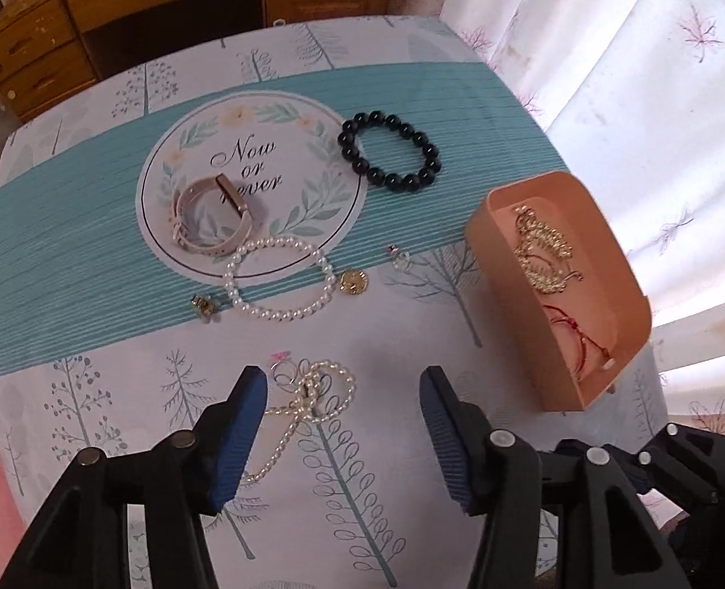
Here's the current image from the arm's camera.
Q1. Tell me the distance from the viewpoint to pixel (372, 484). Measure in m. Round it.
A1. Roughly 0.21 meters

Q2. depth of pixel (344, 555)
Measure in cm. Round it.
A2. Roughly 19 centimeters

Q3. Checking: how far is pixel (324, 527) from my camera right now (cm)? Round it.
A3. Roughly 20 centimeters

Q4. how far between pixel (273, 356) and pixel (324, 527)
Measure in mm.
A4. Roughly 129 millimeters

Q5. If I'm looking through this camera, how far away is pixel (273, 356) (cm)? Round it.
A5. Roughly 23 centimeters

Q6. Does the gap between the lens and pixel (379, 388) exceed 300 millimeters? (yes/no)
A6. No

